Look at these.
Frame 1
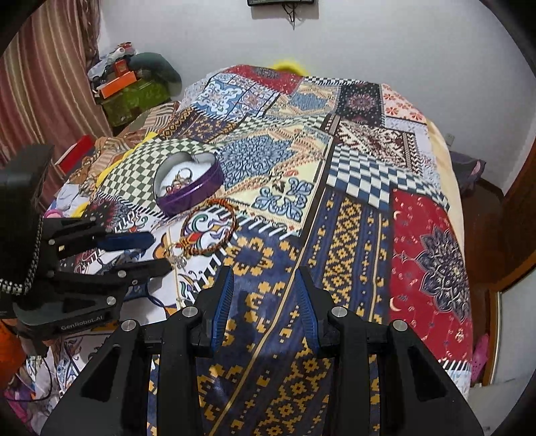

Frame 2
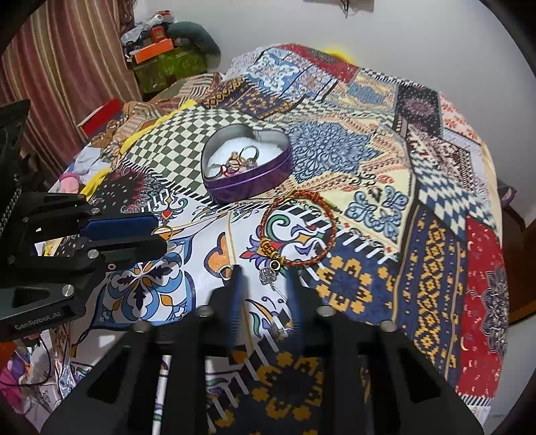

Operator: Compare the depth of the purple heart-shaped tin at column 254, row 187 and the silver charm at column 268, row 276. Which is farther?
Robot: purple heart-shaped tin
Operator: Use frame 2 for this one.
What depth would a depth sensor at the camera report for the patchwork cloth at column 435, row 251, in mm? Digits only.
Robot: 137
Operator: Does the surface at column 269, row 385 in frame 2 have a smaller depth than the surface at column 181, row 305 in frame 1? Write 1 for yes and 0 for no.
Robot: 1
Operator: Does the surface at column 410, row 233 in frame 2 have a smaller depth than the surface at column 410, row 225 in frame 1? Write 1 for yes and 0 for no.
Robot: 1
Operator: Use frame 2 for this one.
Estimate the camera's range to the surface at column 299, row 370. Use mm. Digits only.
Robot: 89
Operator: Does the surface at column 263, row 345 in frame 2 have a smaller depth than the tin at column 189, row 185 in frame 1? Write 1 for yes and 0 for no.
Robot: 1
